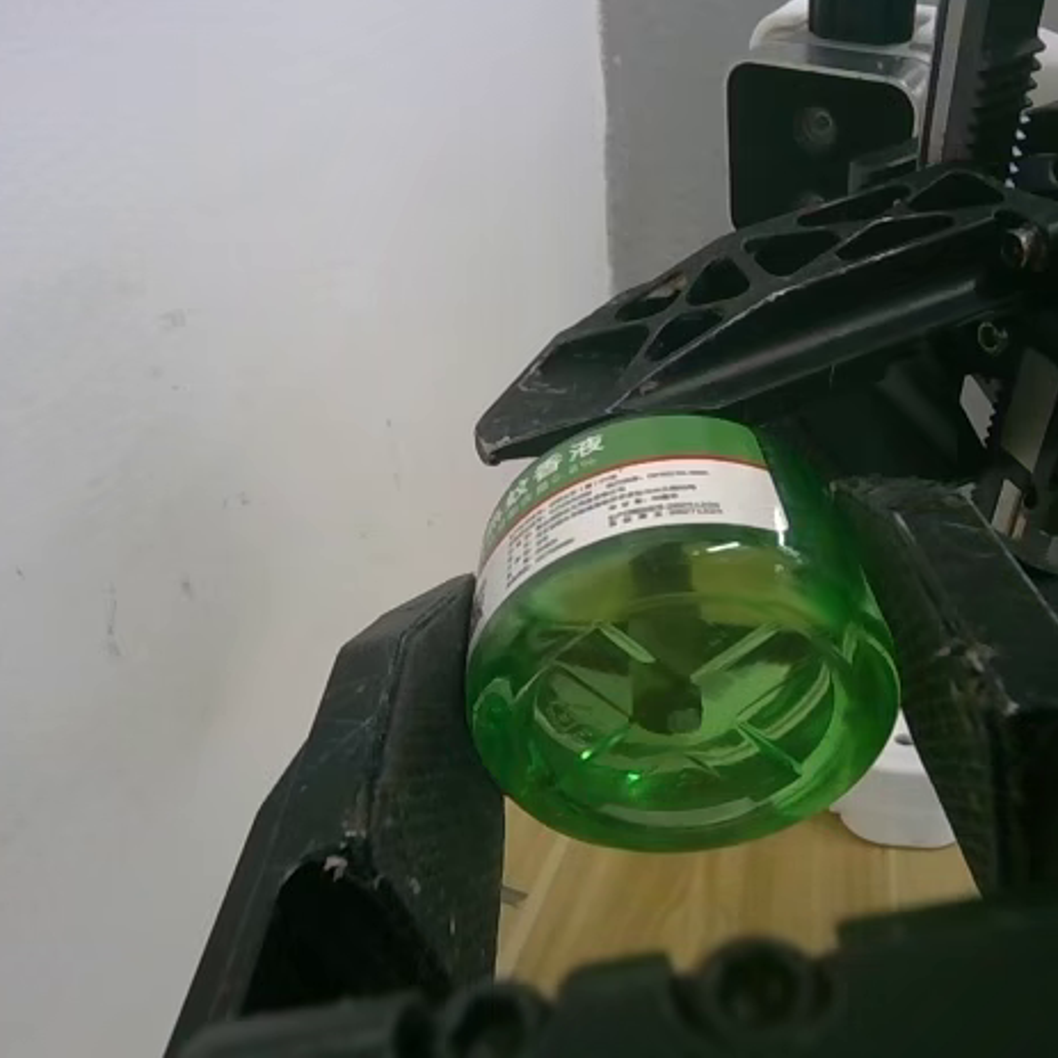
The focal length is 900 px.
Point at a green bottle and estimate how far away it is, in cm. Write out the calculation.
Location: (679, 682)
Opposite edges: (682, 417), (682, 848)
Apparent size = 848 - 417 = 431 px
Physical size ~ 4.7 cm
Depth = focal length * physical size / apparent size = 900 * 4.7 / 431 = 9.8 cm
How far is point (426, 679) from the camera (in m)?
0.084
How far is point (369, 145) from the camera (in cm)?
43.0
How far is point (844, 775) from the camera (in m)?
0.096
